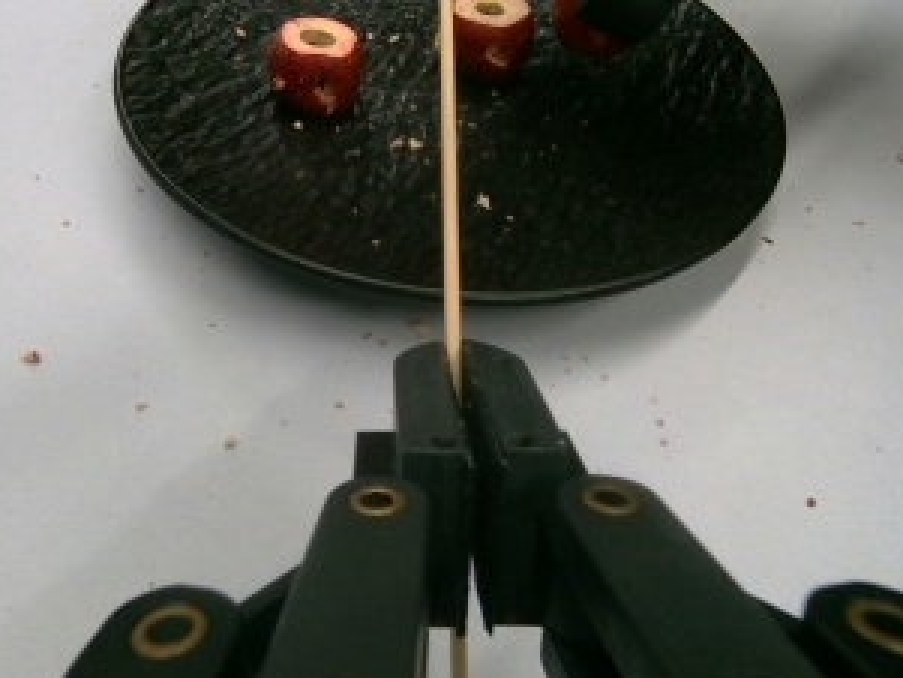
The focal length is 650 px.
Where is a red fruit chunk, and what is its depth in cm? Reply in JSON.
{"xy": [316, 49], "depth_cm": 19.3}
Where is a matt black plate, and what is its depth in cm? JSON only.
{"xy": [625, 151], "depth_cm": 20.2}
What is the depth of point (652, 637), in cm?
5.1
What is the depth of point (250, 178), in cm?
17.8
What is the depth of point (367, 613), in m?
0.055
